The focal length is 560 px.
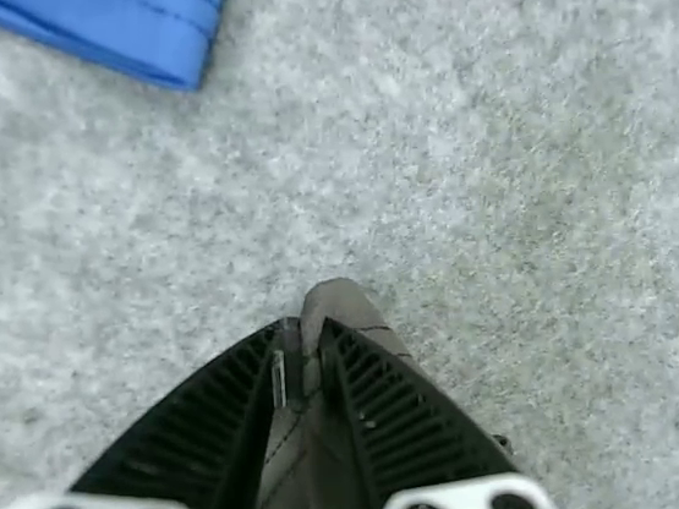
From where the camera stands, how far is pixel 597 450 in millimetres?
170

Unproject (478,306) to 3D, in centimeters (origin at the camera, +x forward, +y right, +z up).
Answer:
(14.9, 3.7, -1.4)

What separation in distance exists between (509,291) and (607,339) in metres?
0.037

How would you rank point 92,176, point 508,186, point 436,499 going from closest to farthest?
1. point 436,499
2. point 92,176
3. point 508,186

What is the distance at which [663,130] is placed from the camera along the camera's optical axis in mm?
152

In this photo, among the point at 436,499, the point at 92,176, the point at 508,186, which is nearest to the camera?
the point at 436,499

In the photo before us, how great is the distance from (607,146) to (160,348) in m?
0.124

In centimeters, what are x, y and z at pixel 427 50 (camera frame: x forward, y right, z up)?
(13.0, 2.1, 4.8)

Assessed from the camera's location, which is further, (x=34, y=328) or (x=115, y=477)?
(x=34, y=328)

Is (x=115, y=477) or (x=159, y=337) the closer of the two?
(x=115, y=477)

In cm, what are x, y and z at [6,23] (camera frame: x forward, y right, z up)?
(10.2, -6.2, 4.3)

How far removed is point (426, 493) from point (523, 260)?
0.287 feet

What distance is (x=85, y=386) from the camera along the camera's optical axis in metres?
0.128

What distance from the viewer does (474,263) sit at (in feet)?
0.479

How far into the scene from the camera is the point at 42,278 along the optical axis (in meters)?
0.120

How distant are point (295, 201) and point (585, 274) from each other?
8.4 cm

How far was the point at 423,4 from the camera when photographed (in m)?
0.127

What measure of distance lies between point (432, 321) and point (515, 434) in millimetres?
45

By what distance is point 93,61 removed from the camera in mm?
109

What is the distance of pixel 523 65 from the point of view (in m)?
0.137

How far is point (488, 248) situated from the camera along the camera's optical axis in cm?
14.6

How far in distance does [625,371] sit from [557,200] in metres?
0.059

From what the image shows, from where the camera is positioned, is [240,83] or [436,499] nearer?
[436,499]
